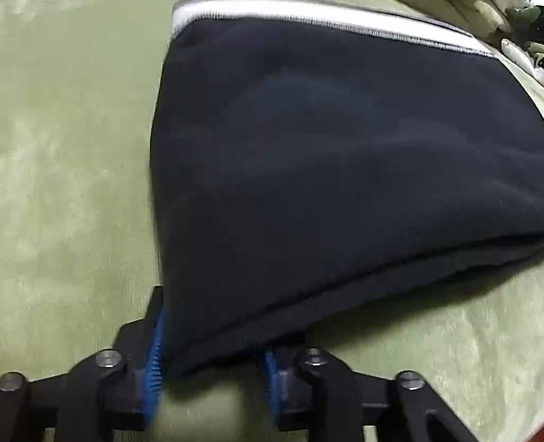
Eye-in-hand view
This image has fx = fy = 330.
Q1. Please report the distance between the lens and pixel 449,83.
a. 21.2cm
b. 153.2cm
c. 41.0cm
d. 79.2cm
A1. a

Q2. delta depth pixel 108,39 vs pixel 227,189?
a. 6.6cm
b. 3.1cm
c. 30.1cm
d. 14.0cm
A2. d

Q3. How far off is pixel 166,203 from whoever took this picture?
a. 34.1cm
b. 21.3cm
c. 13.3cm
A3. c

